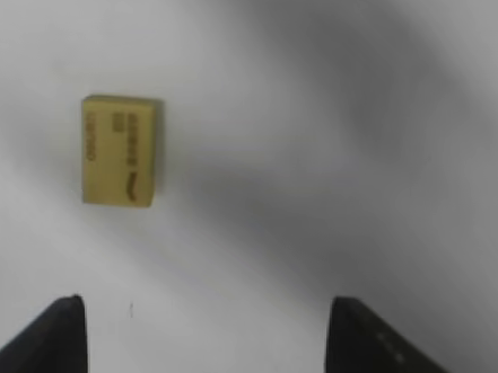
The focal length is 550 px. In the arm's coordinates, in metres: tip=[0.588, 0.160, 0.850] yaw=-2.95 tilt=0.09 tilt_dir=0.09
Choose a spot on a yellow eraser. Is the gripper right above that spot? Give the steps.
Yellow eraser: at (120, 124)
Going straight down, the gripper lands at: (219, 222)
Gap right in the image: about -0.030 m
Gap up in the image: about 0.034 m
Image right, in the arm's axes = (cos(yaw), sin(yaw)) = (cos(-2.95), sin(-2.95)) = (-0.982, -0.190)
Image up, in the arm's axes = (-sin(yaw), cos(yaw)) = (0.190, -0.982)
Move = gap right * image right + gap up * image up = -0.030 * (-0.982, -0.190) + 0.034 * (0.190, -0.982) = (0.036, -0.028) m
Target = tip + move = (0.588, 0.160) + (0.036, -0.028) = (0.624, 0.132) m
Distance to move = sqrt(0.036^2 + (-0.028)^2) = 0.046 m
Lined up (within 0.02 m)? 0.046 >= 0.02, so no
